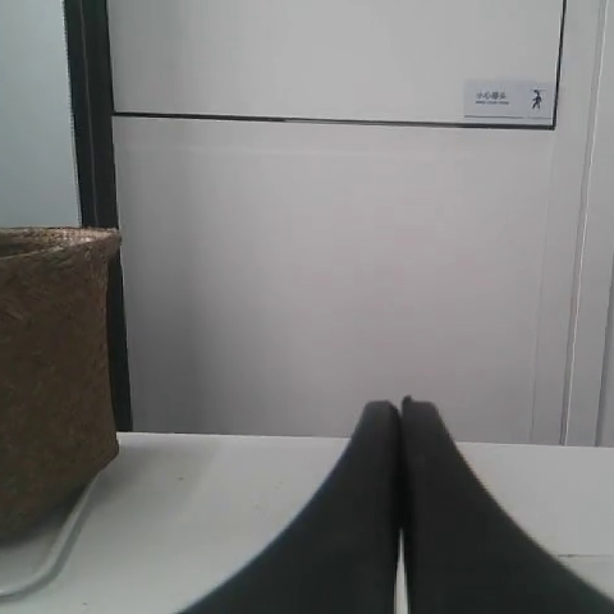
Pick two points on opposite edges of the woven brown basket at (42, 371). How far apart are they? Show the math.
Actual span ≈ 27.0 cm
Opposite edges: (52, 228), (52, 512)
Span in the image = 512 - 228 = 284 px
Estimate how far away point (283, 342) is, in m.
1.12
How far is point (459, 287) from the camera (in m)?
1.07
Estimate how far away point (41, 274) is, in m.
0.51
